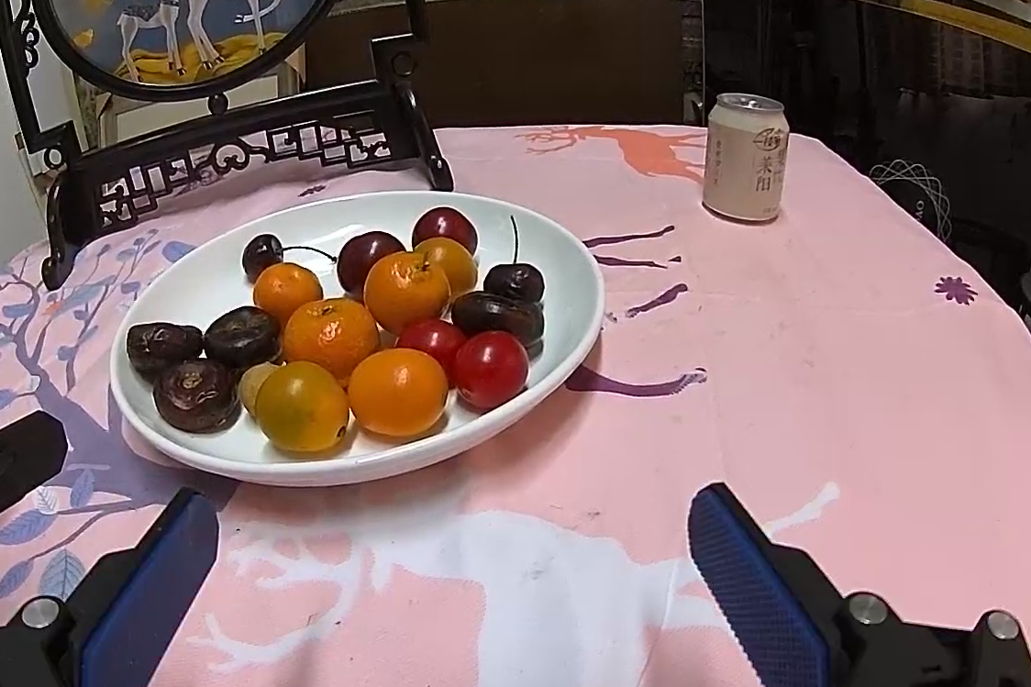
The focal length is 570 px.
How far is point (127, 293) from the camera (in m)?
0.381
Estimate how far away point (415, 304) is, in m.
0.261
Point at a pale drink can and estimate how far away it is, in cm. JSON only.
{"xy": [747, 127], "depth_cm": 34.8}
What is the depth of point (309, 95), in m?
0.484
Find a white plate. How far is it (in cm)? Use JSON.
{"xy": [206, 283], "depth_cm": 33.6}
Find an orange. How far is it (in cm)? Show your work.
Location: (400, 387)
Endpoints: (350, 383), (445, 402)
Span in pixels = sqrt((445 - 350)^2 + (402 - 383)^2) = 97 px
Physical span ≈ 3.8 cm
Depth = focal length * physical span / span in pixels = 570 * 3.8 / 97 = 22.3 cm
